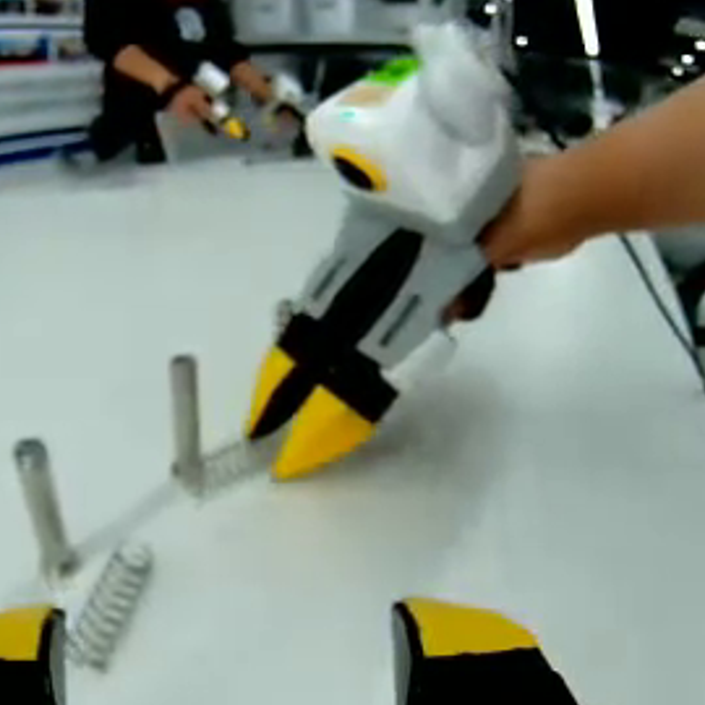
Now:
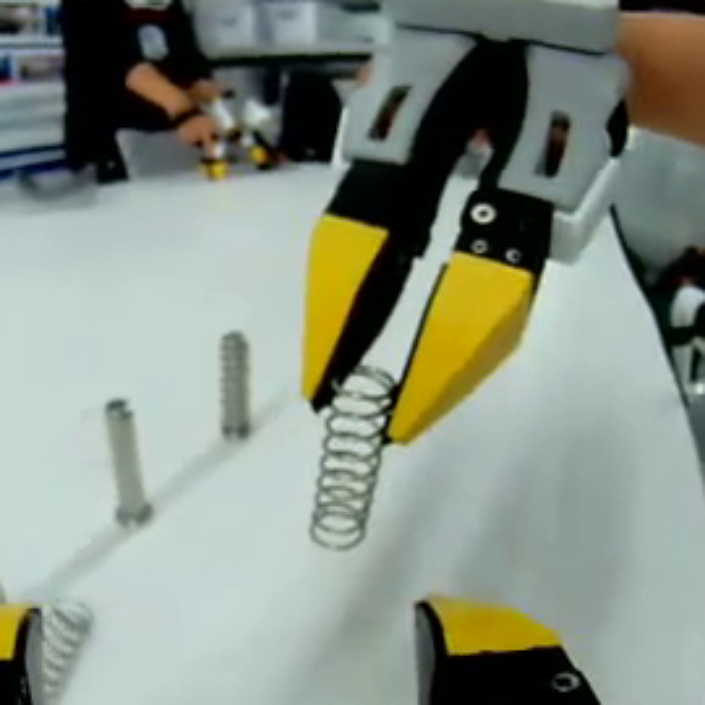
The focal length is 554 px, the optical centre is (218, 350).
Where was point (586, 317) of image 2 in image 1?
[616, 309]
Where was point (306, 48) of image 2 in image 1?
[343, 37]
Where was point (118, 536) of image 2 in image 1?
[175, 490]
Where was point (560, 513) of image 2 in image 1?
[590, 485]
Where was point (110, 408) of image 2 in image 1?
[175, 363]
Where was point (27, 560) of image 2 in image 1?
[88, 507]
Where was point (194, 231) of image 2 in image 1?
[235, 211]
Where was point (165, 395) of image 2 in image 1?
[216, 362]
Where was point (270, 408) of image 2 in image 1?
hidden
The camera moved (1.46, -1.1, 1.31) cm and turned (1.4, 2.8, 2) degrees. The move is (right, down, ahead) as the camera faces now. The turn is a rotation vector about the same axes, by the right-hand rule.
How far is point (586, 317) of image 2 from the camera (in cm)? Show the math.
In image 1: (616, 309)
Lens distortion: too large to triangulate
Depth ≈ 44.9 cm
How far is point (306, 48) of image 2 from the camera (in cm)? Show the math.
In image 1: (343, 37)
Lens distortion: too large to triangulate
Depth ≈ 219.6 cm
